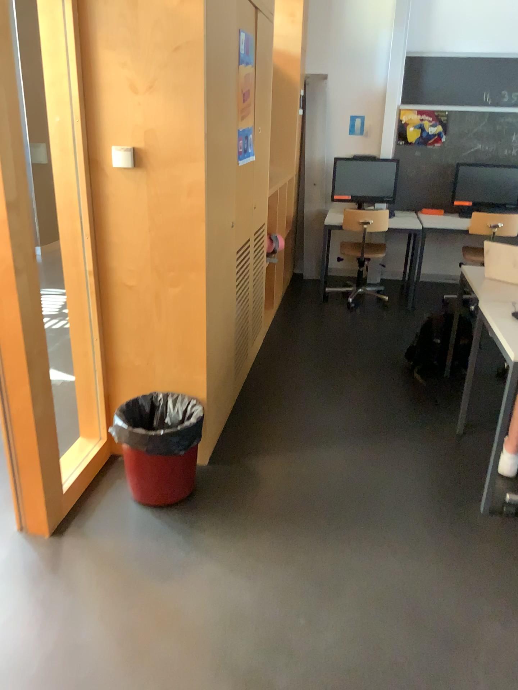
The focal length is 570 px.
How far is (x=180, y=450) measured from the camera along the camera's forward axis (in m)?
2.28

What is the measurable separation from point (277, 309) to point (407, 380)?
4.99 feet

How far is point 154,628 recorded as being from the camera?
1847 millimetres

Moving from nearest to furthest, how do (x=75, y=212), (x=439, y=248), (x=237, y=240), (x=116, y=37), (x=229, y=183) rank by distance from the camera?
(x=116, y=37) → (x=75, y=212) → (x=229, y=183) → (x=237, y=240) → (x=439, y=248)

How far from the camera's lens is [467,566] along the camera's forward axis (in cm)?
216

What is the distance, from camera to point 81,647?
177 cm

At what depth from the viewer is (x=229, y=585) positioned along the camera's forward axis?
6.70 feet

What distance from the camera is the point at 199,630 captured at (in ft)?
6.04

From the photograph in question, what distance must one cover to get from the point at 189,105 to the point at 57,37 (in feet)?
1.75

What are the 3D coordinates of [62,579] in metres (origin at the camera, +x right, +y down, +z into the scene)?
(-0.69, 0.86, 2.03)

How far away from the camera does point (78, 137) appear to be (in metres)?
2.21

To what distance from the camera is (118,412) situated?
2.57 meters

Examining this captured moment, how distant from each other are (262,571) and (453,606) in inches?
26.6

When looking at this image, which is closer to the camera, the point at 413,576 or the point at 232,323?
the point at 413,576

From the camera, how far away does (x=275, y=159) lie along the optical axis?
13.3 feet

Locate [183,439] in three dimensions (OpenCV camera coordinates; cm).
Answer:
(-30, 41, 229)

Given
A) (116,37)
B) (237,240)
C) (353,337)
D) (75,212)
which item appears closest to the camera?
(116,37)

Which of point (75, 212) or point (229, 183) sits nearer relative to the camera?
point (75, 212)

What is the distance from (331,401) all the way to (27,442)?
1.86m

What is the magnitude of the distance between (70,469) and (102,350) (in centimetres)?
54

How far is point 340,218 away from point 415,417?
2.18 meters

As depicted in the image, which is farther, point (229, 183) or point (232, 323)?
point (232, 323)

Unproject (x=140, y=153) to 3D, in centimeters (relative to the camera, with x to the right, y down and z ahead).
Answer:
(-45, -71, 221)
